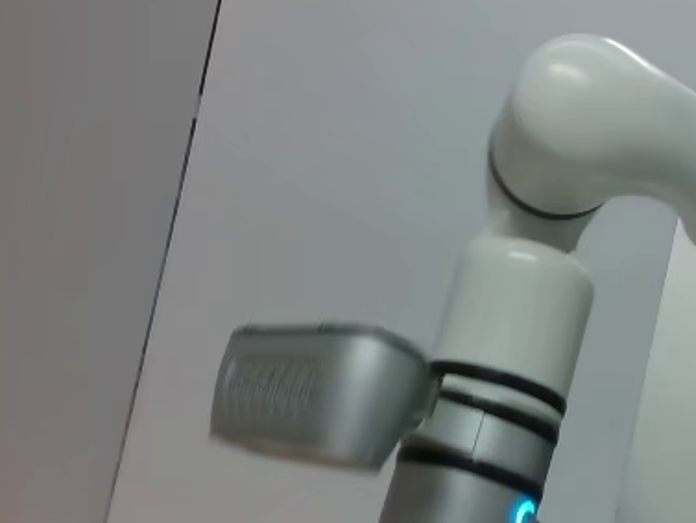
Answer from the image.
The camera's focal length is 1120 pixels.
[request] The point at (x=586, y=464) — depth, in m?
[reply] 0.857 m
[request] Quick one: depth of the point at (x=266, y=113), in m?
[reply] 0.931 m
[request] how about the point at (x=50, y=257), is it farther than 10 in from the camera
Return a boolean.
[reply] true
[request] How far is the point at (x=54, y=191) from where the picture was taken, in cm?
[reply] 77.3 cm
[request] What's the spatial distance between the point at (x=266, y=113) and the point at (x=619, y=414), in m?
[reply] 0.372 m
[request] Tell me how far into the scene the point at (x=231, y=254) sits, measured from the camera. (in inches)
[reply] 36.4 in
